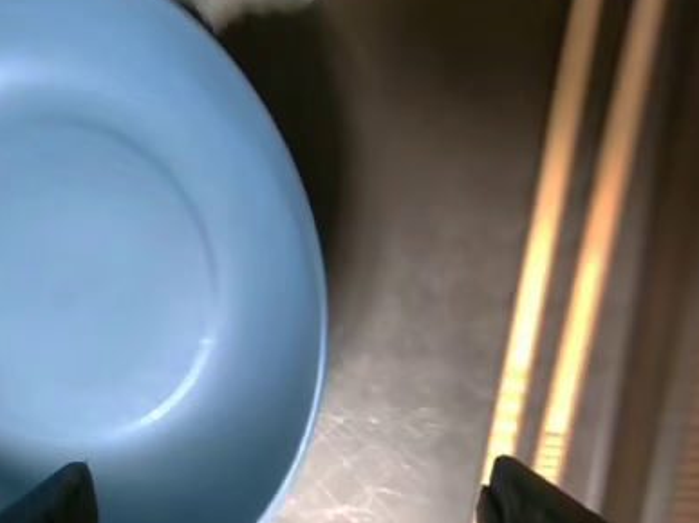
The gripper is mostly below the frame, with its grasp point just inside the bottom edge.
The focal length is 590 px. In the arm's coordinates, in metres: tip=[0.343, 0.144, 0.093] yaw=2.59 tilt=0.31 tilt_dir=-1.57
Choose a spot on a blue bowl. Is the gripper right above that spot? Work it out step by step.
Blue bowl: at (18, 284)
Spot straight below the gripper: (316, 399)
Offset right in the image ≈ -0.109 m
Offset up in the image ≈ 0.020 m
Image right, in the arm's axes = (cos(yaw), sin(yaw)) = (cos(2.59), sin(2.59)) = (-0.852, 0.524)
Image up, in the arm's axes = (-sin(yaw), cos(yaw)) = (-0.524, -0.852)
Move = offset right × image right + offset up × image up = -0.109 × (-0.852, 0.524) + 0.020 × (-0.524, -0.852) = (0.082, -0.074) m
New position = tip + move = (0.343, 0.144) + (0.082, -0.074) = (0.425, 0.070) m
Length of the move = √(0.082² + (-0.074)²) = 0.110 m
Lined up (within 0.02 m)? 0.110 ≥ 0.02, so no
